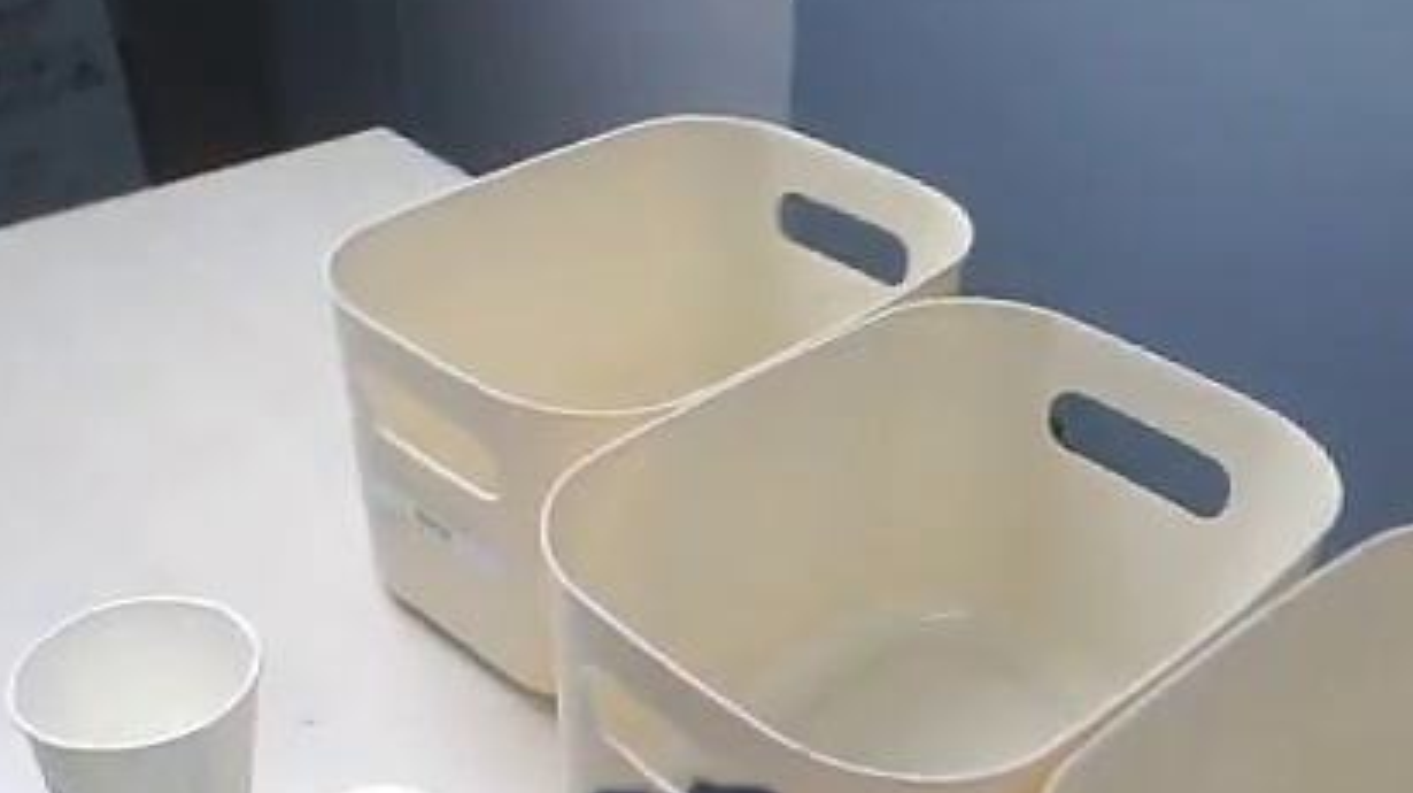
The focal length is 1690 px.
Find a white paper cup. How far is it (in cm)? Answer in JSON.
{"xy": [136, 698], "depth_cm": 56.7}
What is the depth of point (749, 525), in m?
0.60
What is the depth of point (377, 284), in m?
0.66
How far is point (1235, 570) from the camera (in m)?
0.59
